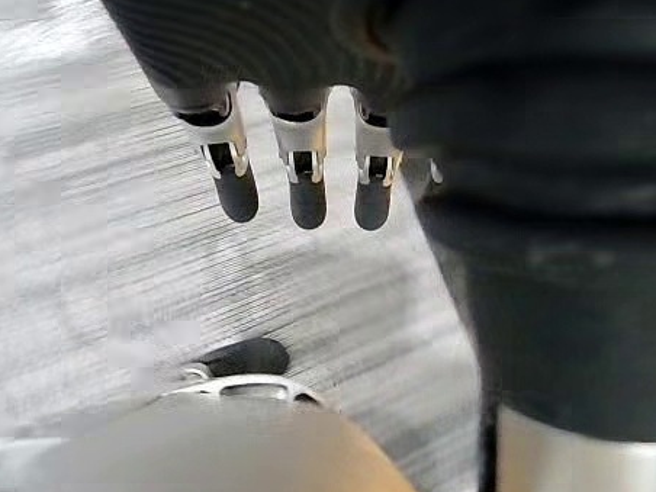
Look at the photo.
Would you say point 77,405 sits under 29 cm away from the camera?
no

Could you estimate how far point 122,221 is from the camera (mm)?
569 mm

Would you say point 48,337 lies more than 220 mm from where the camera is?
yes

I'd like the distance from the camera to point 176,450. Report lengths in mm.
112 mm

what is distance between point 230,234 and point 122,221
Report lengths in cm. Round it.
13 cm

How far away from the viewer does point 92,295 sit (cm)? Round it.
55 cm

